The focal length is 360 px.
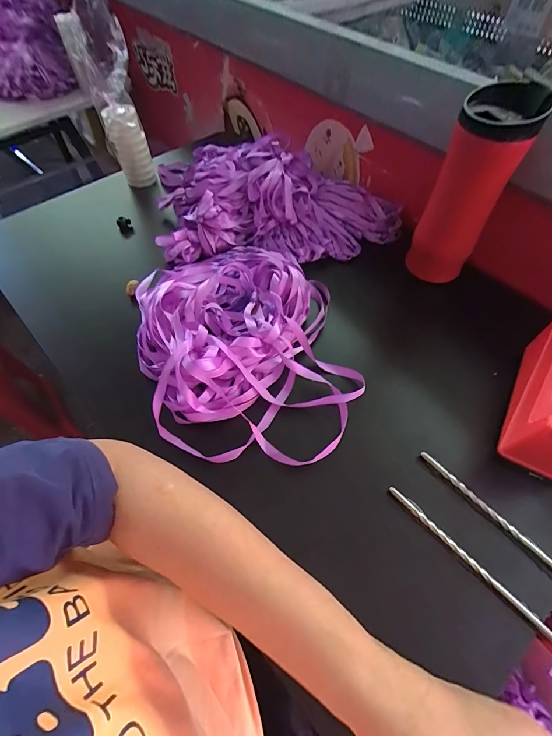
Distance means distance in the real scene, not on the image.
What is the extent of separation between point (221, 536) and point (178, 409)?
0.536 ft

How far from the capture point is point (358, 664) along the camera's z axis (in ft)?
0.583

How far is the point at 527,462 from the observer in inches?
13.07

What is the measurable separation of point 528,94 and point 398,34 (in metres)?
0.935

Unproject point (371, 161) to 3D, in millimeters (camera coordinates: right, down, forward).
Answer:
(145, -315, 579)

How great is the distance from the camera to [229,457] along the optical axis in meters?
0.344

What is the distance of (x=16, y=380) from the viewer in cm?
118.4

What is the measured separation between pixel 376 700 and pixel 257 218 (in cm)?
51.7

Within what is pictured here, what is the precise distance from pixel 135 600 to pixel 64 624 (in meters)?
0.082

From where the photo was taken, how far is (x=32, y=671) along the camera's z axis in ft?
0.587

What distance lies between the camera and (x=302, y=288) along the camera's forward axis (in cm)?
43.1

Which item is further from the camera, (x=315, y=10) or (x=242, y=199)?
(x=315, y=10)

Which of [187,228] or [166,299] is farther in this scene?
[187,228]

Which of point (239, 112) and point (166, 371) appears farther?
point (239, 112)

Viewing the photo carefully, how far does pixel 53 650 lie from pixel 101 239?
0.754m

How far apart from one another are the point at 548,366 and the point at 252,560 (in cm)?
32.7

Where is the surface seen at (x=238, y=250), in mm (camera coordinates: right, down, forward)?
(-50, -154, 487)

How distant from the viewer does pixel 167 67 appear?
915 mm

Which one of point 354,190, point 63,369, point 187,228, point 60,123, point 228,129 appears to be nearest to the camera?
point 187,228

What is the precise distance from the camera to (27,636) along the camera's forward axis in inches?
7.11

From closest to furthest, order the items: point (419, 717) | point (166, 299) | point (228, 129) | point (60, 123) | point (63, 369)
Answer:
1. point (419, 717)
2. point (166, 299)
3. point (228, 129)
4. point (60, 123)
5. point (63, 369)

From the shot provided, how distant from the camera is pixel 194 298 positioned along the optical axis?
41.9cm

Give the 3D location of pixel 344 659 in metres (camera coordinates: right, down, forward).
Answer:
(0.035, 0.151, 0.179)
